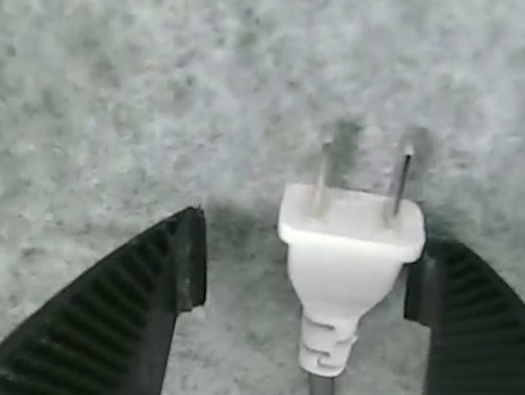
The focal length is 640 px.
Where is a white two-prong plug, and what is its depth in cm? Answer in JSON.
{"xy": [349, 240], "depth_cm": 11.0}
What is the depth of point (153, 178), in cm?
12.1
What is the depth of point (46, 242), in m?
0.132
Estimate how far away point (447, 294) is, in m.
0.103
